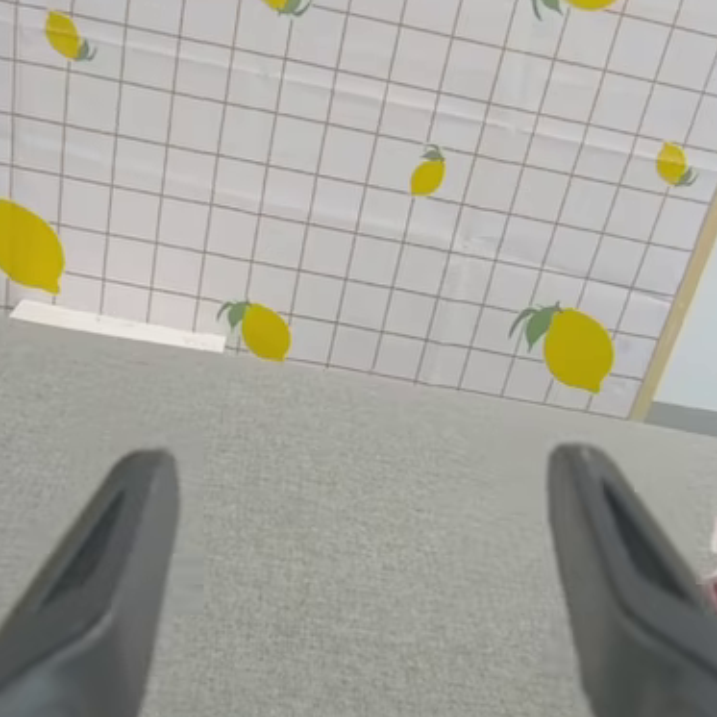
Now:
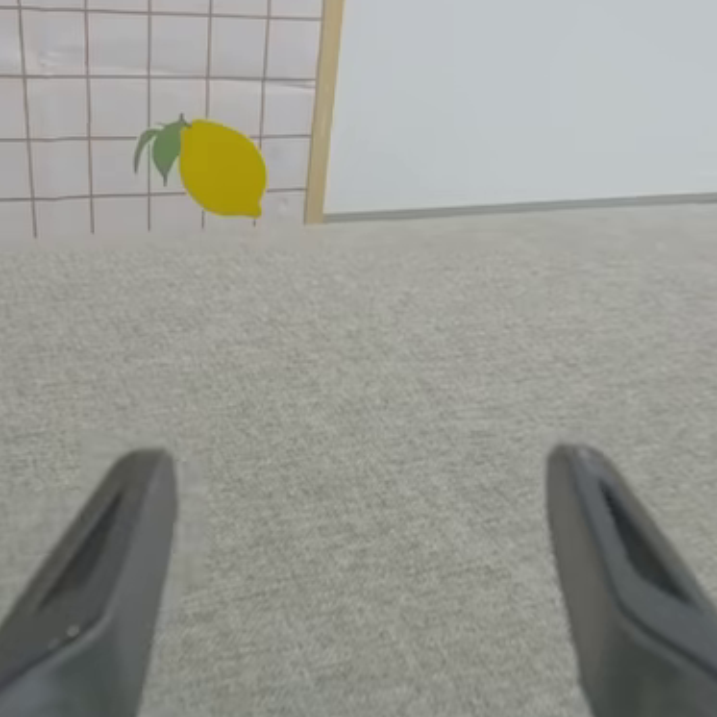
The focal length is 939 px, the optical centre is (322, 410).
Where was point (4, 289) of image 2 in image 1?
[493, 432]
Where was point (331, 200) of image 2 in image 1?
[660, 392]
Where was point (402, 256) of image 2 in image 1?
out of view
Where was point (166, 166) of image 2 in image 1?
[533, 338]
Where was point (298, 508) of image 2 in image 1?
hidden
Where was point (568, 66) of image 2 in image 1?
out of view
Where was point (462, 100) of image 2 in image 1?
out of view
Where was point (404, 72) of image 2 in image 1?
out of view
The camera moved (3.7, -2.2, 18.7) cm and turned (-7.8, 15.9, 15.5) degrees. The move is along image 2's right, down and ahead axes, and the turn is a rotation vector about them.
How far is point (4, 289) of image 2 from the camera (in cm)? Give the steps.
In image 1: (493, 432)
Lens distortion: small
Corrected for the turn = (493, 432) rotated by (7.8, -15.9, -15.5) degrees = (216, 294)
Shift in x = 216 - 4 = 212 px
Pixels from centre = 216 - 322 = -106 px
Depth = (focal length * move right - pixels from centre * move ahead) / shift = (939 * 3.7 - (-106) * 18.7) / 212 = (3474.3 - (-1982.2)) / 212 = 5456.5 / 212 = 25.7 cm
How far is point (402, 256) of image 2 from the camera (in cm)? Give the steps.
In image 1: out of view, so can't triangulate
Depth by eye: about 31.0 cm
